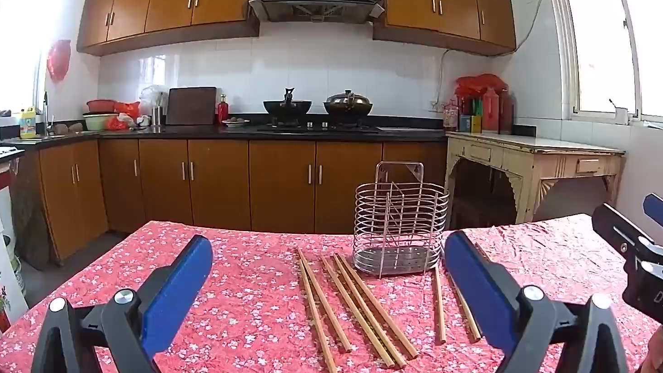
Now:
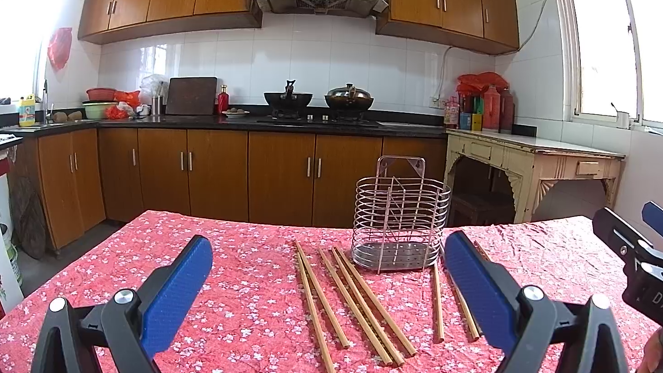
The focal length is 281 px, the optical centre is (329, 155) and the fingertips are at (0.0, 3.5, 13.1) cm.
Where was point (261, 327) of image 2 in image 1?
[264, 333]
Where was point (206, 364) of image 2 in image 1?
[212, 370]
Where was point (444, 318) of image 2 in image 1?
[445, 320]
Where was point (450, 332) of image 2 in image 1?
[451, 334]
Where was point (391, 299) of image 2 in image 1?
[392, 302]
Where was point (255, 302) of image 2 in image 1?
[258, 309]
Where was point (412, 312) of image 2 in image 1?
[414, 315]
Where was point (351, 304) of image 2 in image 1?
[353, 308]
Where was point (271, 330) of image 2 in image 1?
[274, 336]
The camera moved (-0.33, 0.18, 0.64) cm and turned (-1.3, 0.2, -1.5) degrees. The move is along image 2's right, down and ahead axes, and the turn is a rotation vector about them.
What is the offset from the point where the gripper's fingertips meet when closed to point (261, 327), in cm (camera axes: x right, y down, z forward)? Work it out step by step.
Same point in image 1: (264, 333)
Lens distortion: too large to triangulate
Depth ≈ 26.2 cm
Right of the camera ≈ -7.5 cm
Down from the camera ≈ 19.1 cm
From the fingertips = (right, down, depth) - fingertips = (-7.5, 19.1, 26.2) - (0.0, 3.5, 13.1) = (-7.5, 15.6, 13.1) cm
Between the fingers? no
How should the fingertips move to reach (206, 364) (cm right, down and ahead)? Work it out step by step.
Same point in image 1: (212, 370)
Lens distortion: too large to triangulate
Depth ≈ 19.3 cm
Right of the camera ≈ -11.6 cm
Down from the camera ≈ 20.0 cm
From the fingertips = (right, down, depth) - fingertips = (-11.6, 20.0, 19.3) - (0.0, 3.5, 13.1) = (-11.6, 16.5, 6.2) cm
Between the fingers? no
